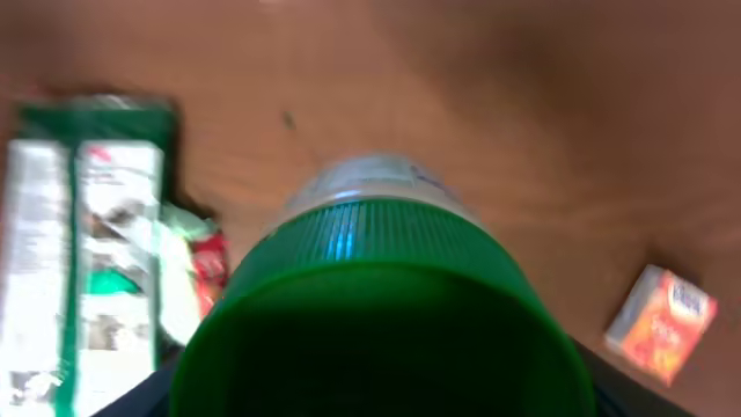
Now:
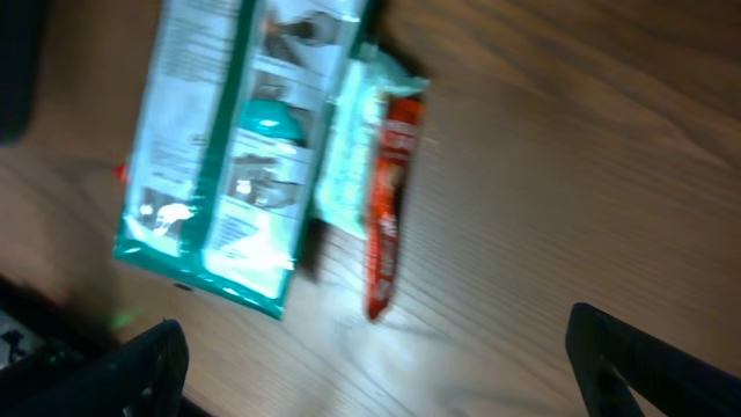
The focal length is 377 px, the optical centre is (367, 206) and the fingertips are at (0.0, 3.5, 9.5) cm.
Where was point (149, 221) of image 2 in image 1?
[20, 401]
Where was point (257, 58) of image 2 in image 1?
[86, 241]
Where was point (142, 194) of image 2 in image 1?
[10, 379]
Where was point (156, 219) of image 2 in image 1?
[27, 396]
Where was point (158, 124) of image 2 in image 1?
[16, 316]
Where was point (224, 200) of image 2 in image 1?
[86, 357]
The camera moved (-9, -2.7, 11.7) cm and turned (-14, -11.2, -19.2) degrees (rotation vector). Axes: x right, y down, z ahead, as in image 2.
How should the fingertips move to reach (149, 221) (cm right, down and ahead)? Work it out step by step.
Match in image 1: (20, 401)
Lens distortion: small
Corrected for the turn = (20, 401) rotated by (14, 11.2, 19.2) degrees = (128, 191)
Disparity in y = 191 - 221 = -30 px
Pixels from centre = 191 - 206 = -15 px
Depth = (focal length · move down - pixels from centre · move ahead) / disparity = (377 · (-2.7) - (-15) · 11.7) / (-30) = (-1017.9 - (-175.5)) / (-30) = -842.4 / (-30) = 28.1 cm
Right of the camera = (x - centre x) · depth / focal length = (149 - 367) · 28.1 / 377 = -16.2 cm
Down from the camera = (y - centre y) · depth / focal length = (221 - 206) · 28.1 / 377 = 1.1 cm
Offset = (right, down, depth) - fingertips = (-16.2, 1.1, 28.1) - (0.0, 3.5, 9.5) = (-16.2, -2.4, 18.6) cm
If I closed now, would that point be between the fingertips? no
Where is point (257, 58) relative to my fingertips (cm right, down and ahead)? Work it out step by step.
Match in image 1: (86, 241)
Lens distortion: small
Corrected for the turn = (86, 241) rotated by (14, 11.2, 19.2) degrees = (197, 75)
Disparity in x = 197 - 257 = -60 px
Pixels from centre = 197 - 367 = -170 px
Depth = (focal length · move right - pixels from centre · move ahead) / disparity = (377 · (-9) - (-170) · 11.7) / (-60) = (-3393 - (-1989)) / (-60) = -1404 / (-60) = 23.4 cm
Right of the camera = (x - centre x) · depth / focal length = (257 - 367) · 23.4 / 377 = -6.8 cm
Down from the camera = (y - centre y) · depth / focal length = (58 - 206) · 23.4 / 377 = -9.2 cm
Offset = (right, down, depth) - fingertips = (-6.8, -9.2, 23.4) - (0.0, 3.5, 9.5) = (-6.8, -12.7, 13.9) cm
If I closed now, would that point be between the fingertips? no
